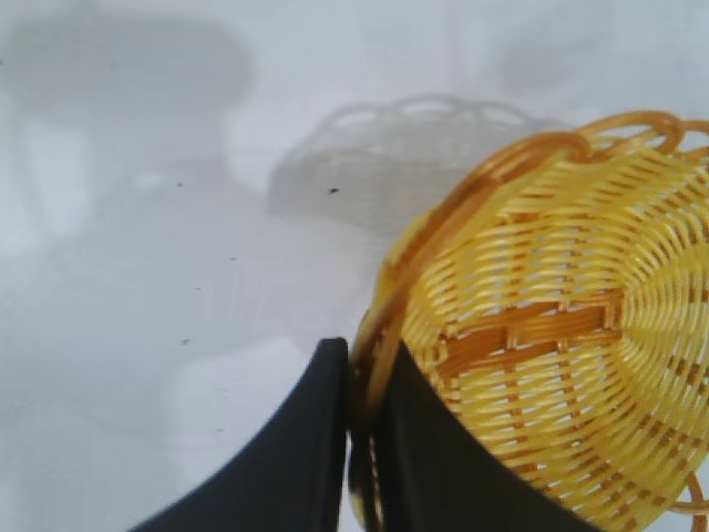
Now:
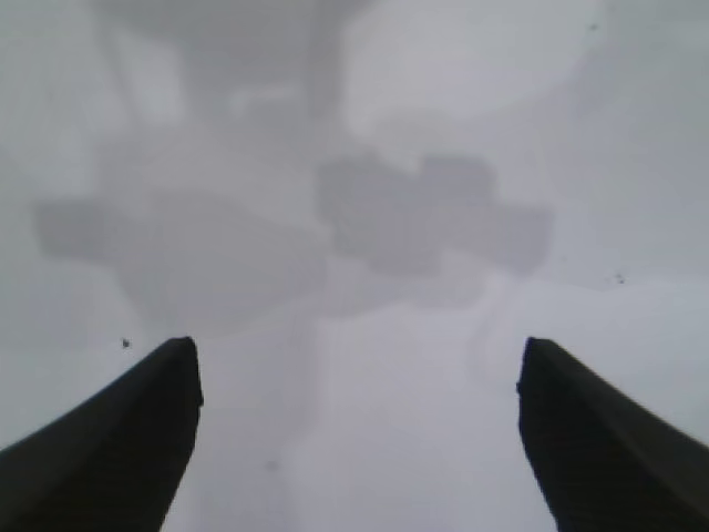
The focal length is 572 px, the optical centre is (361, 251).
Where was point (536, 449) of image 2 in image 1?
on the gripper
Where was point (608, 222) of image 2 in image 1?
out of view
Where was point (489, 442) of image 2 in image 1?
out of view
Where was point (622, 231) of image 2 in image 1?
out of view
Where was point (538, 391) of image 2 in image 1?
on the gripper
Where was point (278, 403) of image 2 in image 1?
out of view
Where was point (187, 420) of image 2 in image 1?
on the gripper
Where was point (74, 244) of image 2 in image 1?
out of view
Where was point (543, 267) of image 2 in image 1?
out of view
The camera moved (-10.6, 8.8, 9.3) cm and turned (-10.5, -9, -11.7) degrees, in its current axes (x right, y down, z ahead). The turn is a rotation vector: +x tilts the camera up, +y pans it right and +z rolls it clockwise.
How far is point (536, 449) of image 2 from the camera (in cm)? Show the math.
In image 1: it moves with the camera, so can't triangulate
Depth: about 11.2 cm
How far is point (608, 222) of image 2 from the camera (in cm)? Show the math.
In image 1: out of view, so can't triangulate
Depth: about 19.9 cm
